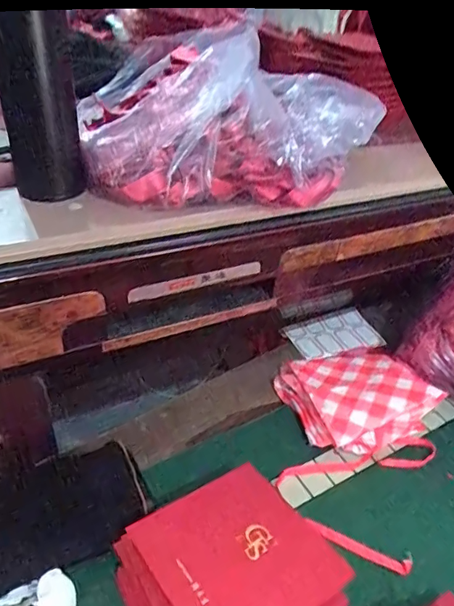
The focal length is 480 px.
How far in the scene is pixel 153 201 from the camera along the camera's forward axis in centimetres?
45.4

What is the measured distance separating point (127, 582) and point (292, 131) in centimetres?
42.0

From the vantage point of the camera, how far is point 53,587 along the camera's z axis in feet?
1.356

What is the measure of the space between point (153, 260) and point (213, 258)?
0.203 feet

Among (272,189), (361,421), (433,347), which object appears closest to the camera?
(272,189)

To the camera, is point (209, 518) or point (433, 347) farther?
point (433, 347)

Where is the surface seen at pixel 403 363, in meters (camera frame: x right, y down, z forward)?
(0.224, 0.076, 0.613)

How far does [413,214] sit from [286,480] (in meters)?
0.343

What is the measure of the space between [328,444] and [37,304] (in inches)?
13.82

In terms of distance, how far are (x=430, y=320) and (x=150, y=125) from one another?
415mm

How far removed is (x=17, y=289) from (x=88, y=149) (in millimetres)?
148

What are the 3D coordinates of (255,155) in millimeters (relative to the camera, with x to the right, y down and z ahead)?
(27, -137, 448)

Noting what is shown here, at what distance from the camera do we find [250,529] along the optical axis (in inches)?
16.52

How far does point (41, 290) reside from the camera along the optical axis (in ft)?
1.363

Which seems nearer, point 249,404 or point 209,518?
point 209,518

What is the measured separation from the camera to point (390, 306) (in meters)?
0.693

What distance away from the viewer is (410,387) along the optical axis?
1.874 ft

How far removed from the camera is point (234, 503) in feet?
1.424

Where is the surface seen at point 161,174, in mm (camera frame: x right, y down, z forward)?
(-60, -117, 442)

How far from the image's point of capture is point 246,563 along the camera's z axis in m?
0.399

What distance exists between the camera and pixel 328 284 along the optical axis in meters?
0.589

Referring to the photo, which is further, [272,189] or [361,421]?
[361,421]

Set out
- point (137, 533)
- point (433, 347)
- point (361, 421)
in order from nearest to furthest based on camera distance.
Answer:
point (137, 533)
point (361, 421)
point (433, 347)
